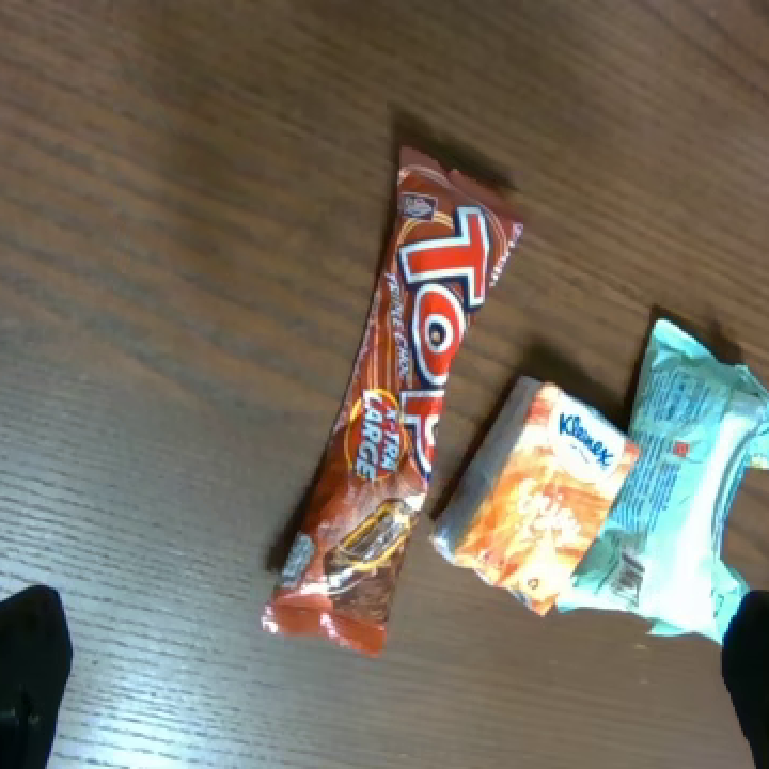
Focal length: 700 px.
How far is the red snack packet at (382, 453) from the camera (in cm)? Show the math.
Real size ≈ 17.0 cm
Edges: (327, 637), (465, 177)
Apparent size = √((465 − 327)² + (637 − 177)²) = 480 px
Depth = focal length × real size ÷ apparent size = 700 × 17.0 ÷ 480 = 24.8 cm
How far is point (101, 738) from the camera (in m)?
0.25
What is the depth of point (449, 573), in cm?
27.9
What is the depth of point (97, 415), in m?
0.23
